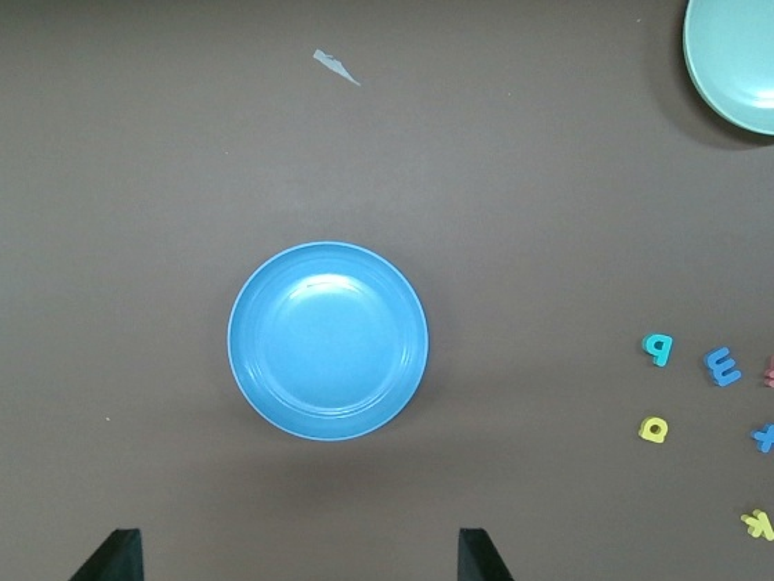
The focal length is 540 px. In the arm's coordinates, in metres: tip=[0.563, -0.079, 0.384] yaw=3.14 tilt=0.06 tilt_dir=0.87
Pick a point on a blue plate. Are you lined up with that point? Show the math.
Blue plate: pixel (326, 331)
Going straight down, the gripper lands at: (340, 348)
Gap right in the picture ≈ -0.014 m
Gap up in the picture ≈ 0.017 m
Picture right, in the arm's axes = (cos(yaw), sin(yaw)) = (cos(3.14), sin(3.14)) = (-1.000, 0.002)
Picture up, in the arm's axes = (-sin(yaw), cos(yaw)) = (-0.002, -1.000)
Move = gap right × picture right + gap up × picture up = -0.014 × (-1.000, 0.002) + 0.017 × (-0.002, -1.000) = (0.014, -0.017) m
Target = tip + move = (0.563, -0.079) + (0.014, -0.017) = (0.577, -0.096) m
Length of the move = √(0.014² + (-0.017)²) = 0.022 m
Lined up (within 0.02 m)? 0.022 ≥ 0.02, so no
